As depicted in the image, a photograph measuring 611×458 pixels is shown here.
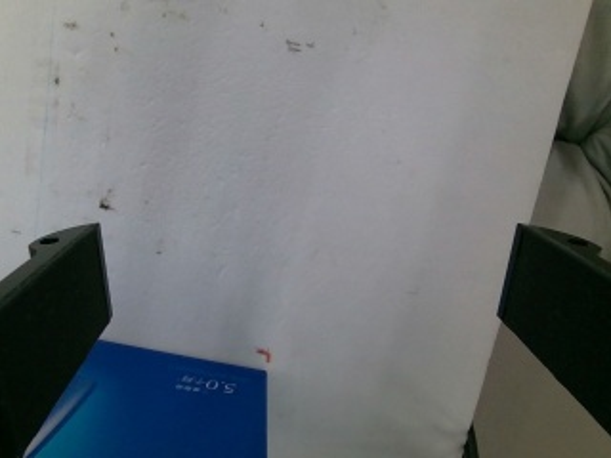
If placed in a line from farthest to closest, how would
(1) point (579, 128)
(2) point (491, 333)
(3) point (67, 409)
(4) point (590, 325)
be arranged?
(1) point (579, 128), (2) point (491, 333), (3) point (67, 409), (4) point (590, 325)

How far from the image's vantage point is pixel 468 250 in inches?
10.49

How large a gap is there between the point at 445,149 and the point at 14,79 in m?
0.255

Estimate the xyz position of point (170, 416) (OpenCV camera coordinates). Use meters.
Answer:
(-0.068, 0.094, 0.202)

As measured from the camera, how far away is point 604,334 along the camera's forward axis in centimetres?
7.8

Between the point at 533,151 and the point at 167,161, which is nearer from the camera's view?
the point at 167,161

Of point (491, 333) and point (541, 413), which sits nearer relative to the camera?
point (491, 333)

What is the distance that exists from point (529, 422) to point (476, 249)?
256mm

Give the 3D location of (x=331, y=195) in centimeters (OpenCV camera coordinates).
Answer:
(1.5, -2.0, 25.2)

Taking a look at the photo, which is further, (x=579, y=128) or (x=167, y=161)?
(x=579, y=128)

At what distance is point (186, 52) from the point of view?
230mm

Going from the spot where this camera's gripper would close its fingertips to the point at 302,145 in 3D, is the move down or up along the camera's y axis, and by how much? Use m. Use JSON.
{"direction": "up", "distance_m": 0.056}

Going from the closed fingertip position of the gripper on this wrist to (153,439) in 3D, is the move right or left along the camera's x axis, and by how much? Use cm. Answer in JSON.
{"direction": "left", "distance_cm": 6.9}

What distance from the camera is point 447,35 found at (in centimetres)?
24.4

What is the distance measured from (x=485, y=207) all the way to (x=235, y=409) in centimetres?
18.9

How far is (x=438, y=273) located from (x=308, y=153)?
0.111m

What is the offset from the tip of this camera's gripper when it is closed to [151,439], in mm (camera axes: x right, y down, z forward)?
(-70, 89, 70)

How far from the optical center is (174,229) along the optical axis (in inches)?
9.69

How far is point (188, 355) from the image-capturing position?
0.852ft

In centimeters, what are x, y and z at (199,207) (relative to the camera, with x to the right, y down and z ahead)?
(-6.4, -1.3, 24.5)

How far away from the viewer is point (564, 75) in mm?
255

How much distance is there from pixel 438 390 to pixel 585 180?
10.27 inches

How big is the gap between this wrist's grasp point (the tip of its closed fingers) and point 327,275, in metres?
0.149

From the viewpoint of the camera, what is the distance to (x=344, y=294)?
26.3 centimetres

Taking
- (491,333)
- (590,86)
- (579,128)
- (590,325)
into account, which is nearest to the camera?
(590,325)

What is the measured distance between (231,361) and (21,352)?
211mm

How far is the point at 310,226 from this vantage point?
25.4 cm
